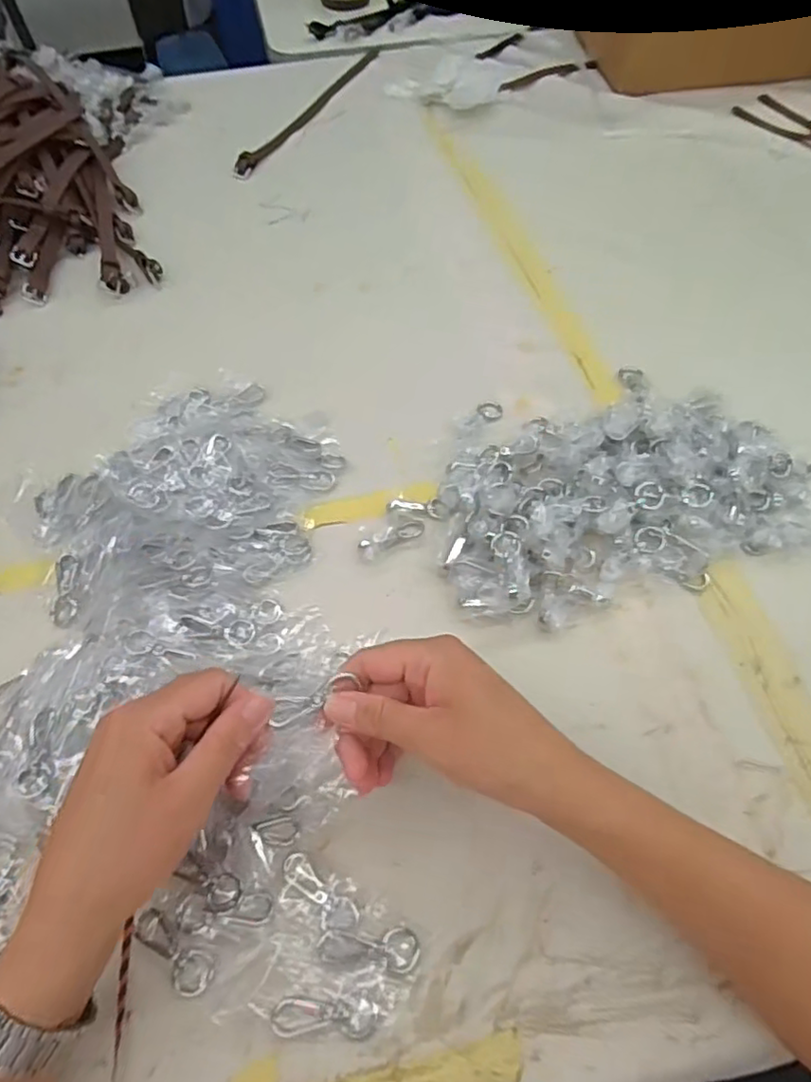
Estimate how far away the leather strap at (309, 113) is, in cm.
88.8
